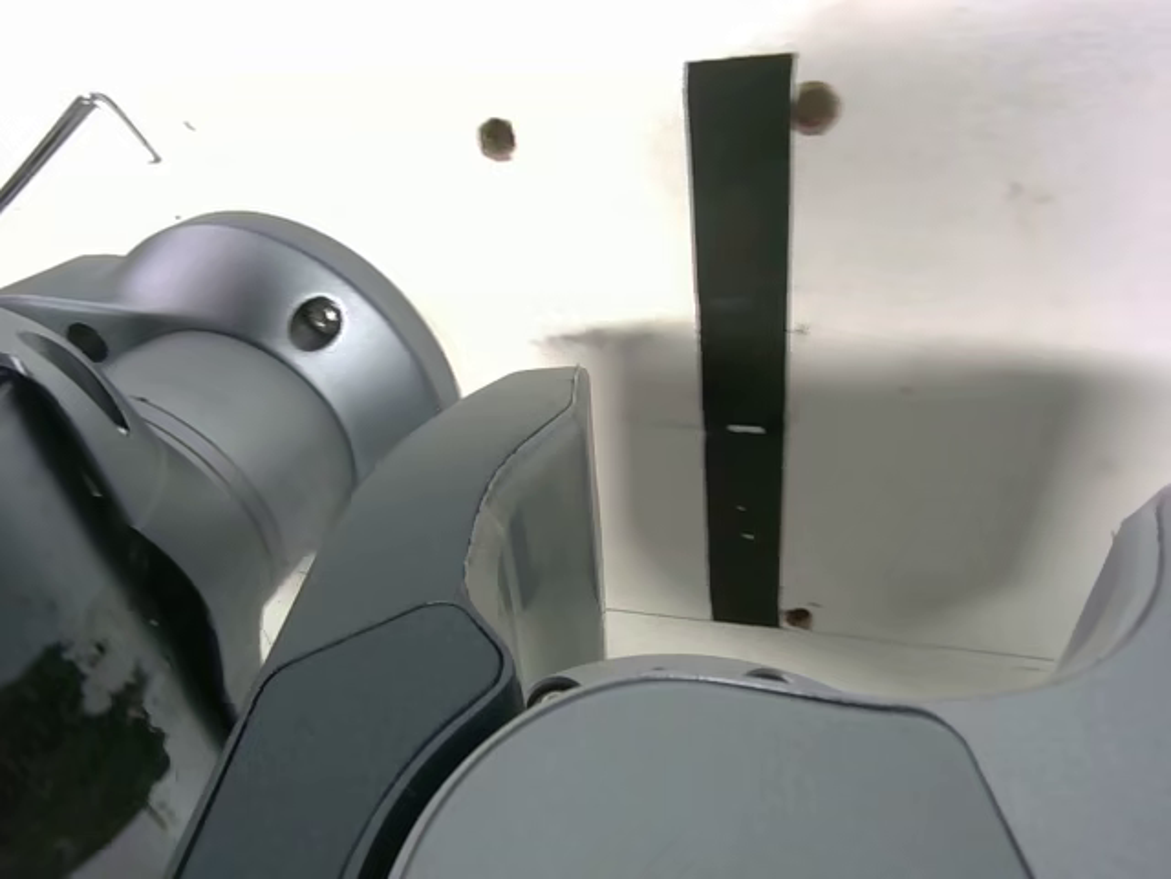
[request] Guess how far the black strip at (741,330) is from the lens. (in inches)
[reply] Depth: 6.3 inches.
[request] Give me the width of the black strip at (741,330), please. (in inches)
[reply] 0.8 inches
